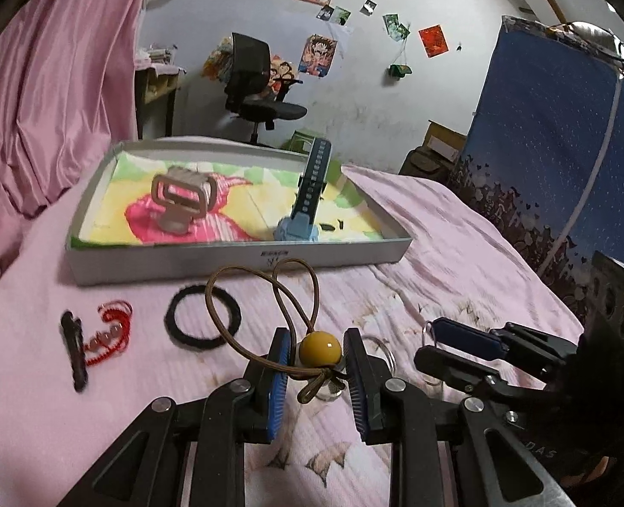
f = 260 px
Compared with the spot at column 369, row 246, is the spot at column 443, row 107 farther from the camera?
Yes

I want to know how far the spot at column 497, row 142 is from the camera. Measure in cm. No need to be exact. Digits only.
102

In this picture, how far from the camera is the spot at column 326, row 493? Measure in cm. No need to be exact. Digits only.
8

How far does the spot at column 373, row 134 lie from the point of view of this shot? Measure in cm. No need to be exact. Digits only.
232

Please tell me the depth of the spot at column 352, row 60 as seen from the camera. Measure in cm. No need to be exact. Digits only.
177

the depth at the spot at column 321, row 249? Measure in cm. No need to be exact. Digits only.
23

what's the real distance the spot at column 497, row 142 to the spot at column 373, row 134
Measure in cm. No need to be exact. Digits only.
145

